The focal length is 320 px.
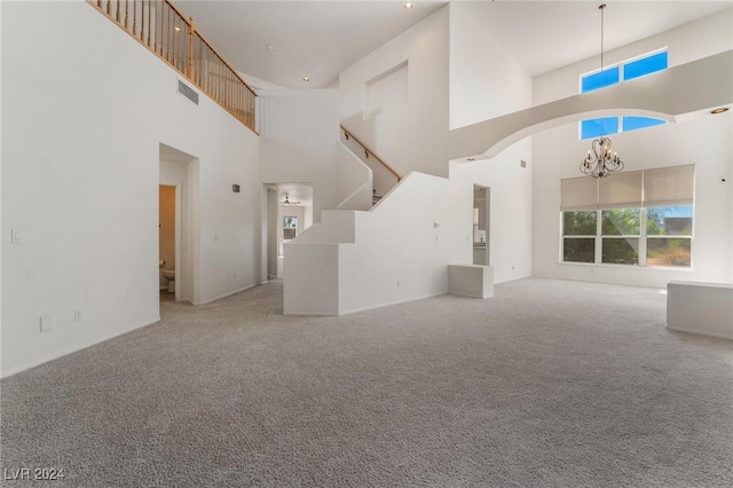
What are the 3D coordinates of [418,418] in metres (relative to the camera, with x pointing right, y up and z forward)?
(0.34, -1.15, 2.10)

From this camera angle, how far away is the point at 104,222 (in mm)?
3672

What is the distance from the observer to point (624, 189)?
8.21 metres

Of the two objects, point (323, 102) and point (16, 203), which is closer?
point (16, 203)

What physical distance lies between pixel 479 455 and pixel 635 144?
9.53m

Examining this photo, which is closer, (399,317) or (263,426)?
(263,426)

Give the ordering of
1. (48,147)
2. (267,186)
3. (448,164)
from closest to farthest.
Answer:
1. (48,147)
2. (448,164)
3. (267,186)

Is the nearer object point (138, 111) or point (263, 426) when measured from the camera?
point (263, 426)

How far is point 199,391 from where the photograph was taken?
2.47m

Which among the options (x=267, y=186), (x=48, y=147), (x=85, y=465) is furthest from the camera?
(x=267, y=186)

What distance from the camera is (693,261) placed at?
7.14 m

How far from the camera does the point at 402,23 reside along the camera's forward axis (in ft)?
24.4

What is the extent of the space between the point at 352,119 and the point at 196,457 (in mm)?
9022

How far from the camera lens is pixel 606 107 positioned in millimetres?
5039

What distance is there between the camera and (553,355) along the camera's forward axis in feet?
10.7

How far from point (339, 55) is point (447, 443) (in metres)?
9.59

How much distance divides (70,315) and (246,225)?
13.8 ft

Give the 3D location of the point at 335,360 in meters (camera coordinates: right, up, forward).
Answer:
(-0.31, -1.14, 3.12)

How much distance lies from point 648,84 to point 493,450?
5740mm

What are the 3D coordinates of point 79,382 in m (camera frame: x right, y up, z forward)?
(-2.37, -1.14, 2.62)

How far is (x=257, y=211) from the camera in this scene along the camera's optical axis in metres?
7.86

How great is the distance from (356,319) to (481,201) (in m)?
6.48

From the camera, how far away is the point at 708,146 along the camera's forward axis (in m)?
6.97
